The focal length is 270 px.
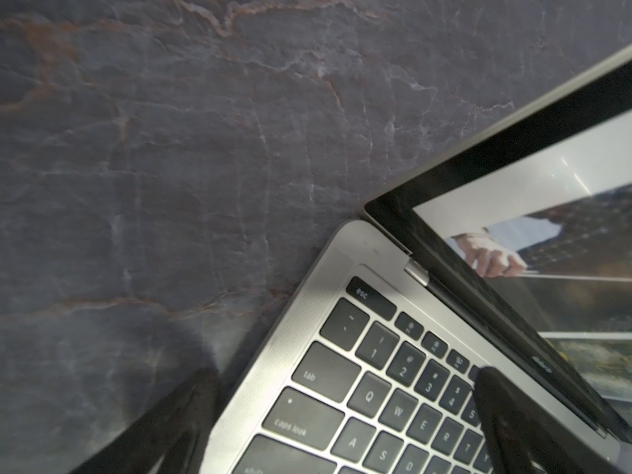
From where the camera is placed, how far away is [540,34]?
0.129 meters

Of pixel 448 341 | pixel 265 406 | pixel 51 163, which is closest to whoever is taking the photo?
pixel 51 163

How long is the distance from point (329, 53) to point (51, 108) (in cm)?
8.6

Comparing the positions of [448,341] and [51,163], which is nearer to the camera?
[51,163]

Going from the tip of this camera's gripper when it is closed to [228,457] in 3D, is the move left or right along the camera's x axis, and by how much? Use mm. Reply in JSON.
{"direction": "left", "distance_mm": 40}

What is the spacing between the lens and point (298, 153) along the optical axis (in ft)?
0.327

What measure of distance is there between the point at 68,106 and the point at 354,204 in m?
0.092

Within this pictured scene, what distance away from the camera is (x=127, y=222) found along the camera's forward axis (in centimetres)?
8.7

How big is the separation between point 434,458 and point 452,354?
0.168ft

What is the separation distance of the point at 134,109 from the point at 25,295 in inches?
2.28

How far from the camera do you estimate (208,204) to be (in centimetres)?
9.3

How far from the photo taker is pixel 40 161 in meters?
0.081

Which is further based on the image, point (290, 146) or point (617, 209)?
point (290, 146)

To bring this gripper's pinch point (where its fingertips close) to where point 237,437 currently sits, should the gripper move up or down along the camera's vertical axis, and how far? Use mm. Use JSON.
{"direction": "down", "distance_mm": 19}

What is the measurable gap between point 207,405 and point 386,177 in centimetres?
10.5

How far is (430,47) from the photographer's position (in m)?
0.111

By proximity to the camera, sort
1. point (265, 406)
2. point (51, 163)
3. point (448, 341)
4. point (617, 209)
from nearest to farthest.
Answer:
point (617, 209)
point (51, 163)
point (265, 406)
point (448, 341)

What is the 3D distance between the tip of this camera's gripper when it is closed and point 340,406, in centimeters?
2.5

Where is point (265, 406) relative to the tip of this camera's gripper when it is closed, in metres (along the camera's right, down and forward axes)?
(-0.027, 0.010, 0.007)

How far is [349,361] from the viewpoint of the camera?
0.111 metres

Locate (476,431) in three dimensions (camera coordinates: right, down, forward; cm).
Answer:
(8.9, 10.1, 14.0)

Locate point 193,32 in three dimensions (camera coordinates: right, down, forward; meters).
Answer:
(-0.038, -0.060, 0.087)

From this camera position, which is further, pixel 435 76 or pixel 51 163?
pixel 435 76

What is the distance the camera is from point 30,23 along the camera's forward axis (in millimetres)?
77

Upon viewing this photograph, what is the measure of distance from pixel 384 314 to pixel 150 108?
109mm

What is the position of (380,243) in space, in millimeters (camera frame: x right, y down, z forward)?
(28, 3, 110)

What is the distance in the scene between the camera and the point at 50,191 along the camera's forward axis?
3.22 inches
